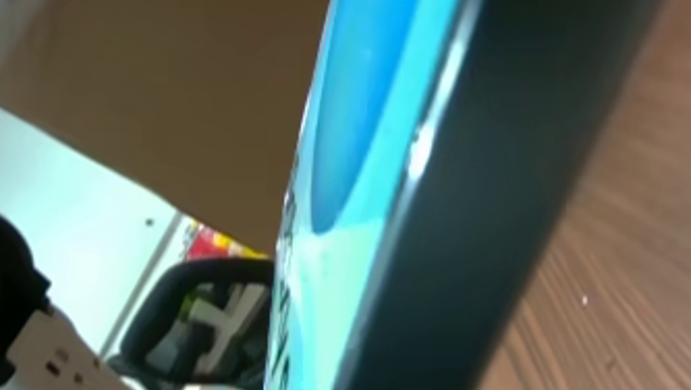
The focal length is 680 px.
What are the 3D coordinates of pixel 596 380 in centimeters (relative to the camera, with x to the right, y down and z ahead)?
(16.5, 12.3, 45.1)

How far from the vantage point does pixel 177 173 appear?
0.857m

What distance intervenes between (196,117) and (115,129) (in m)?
0.107

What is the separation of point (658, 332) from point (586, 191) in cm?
17.8

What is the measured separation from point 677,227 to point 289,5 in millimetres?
498

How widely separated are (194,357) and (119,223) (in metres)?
0.723

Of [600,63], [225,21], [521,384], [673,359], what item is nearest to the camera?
[600,63]

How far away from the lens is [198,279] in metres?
1.501

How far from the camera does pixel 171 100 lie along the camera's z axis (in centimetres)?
82.3

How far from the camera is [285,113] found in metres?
0.835

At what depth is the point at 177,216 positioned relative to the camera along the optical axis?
100.82 inches

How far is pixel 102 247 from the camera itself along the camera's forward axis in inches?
100.62

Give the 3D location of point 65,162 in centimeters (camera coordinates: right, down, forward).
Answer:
(-105.1, -12.1, 245.4)

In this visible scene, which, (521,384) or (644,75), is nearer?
(521,384)

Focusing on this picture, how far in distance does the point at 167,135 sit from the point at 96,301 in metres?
1.989

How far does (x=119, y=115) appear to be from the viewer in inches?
32.66

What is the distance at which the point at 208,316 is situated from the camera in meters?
2.264

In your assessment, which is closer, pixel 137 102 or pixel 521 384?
pixel 521 384

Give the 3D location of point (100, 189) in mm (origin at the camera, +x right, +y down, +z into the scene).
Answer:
(-933, -20, 2500)

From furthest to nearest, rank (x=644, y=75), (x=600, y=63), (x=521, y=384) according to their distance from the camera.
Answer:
(x=644, y=75) > (x=521, y=384) > (x=600, y=63)

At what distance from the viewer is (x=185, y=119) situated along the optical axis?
832 mm

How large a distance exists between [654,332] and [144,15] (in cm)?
63.1
